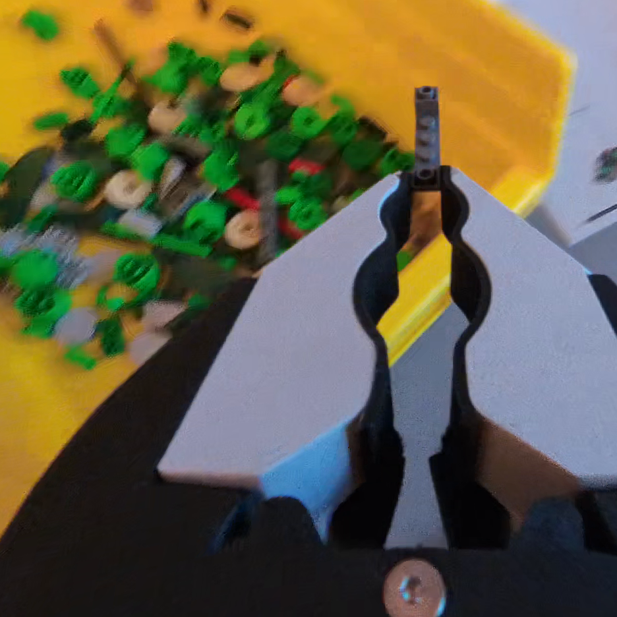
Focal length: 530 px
I want to know how far the point at (413, 507) is from the camera.
21.6cm

At what distance from the camera does the point at (74, 412) appear?
24.3cm

I'd like to know which is nearer the camera: the point at (433, 117) or the point at (577, 474).
the point at (577, 474)

Find the depth of the point at (515, 237).
9.7cm

does the point at (93, 404) exceed 20cm in distance from the camera
yes

